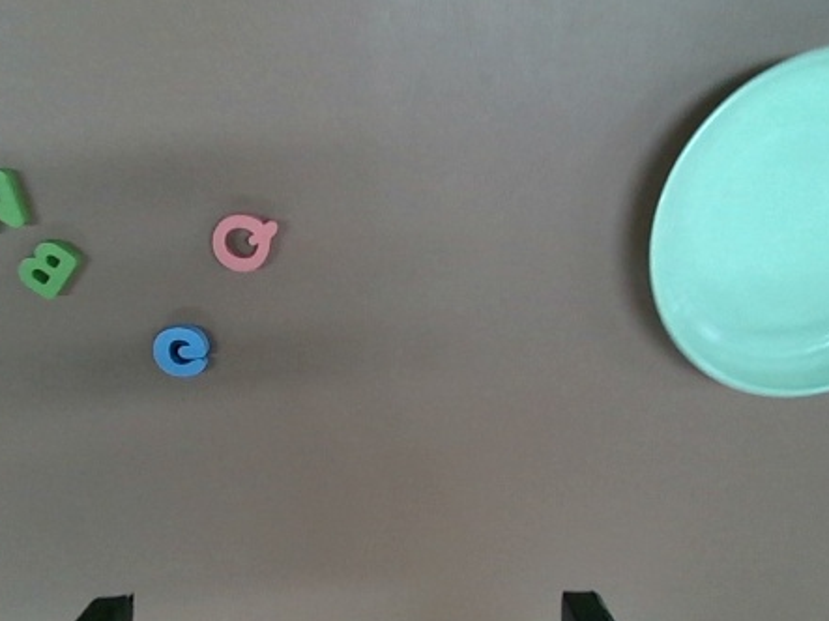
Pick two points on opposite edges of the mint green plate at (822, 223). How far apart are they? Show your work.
Actual size ≈ 19.9 cm
Edge pixels: (819, 49), (819, 391)
Size in pixels = 391 - 49 = 342 px
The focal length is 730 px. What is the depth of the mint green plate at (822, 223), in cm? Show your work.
Distance = focal length × actual size / size in pixels = 730 × 19.9 / 342 = 42.5 cm
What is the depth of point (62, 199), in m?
0.402
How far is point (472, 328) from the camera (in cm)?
44.1
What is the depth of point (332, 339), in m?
0.439
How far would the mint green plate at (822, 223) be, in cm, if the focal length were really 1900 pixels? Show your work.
Distance = focal length × actual size / size in pixels = 1900 × 19.9 / 342 = 110.6 cm
